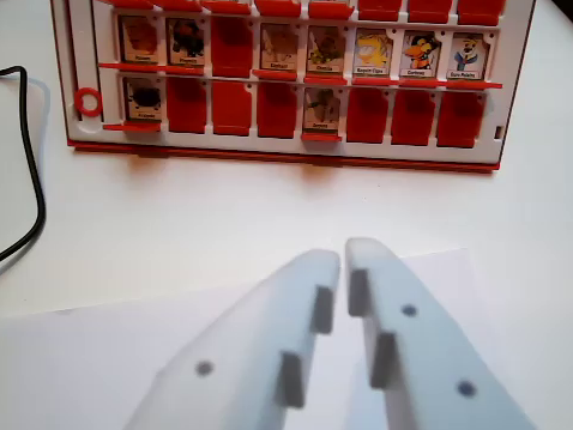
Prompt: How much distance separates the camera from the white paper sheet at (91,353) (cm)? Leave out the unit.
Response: 24.5

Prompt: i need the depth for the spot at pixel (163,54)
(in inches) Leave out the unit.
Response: 11.0

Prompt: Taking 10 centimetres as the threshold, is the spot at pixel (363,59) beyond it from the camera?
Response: Yes

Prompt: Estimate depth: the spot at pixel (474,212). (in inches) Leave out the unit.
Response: 11.1

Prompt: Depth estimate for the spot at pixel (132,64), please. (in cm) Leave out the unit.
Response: 28.2

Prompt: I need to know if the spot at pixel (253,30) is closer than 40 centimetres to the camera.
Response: Yes

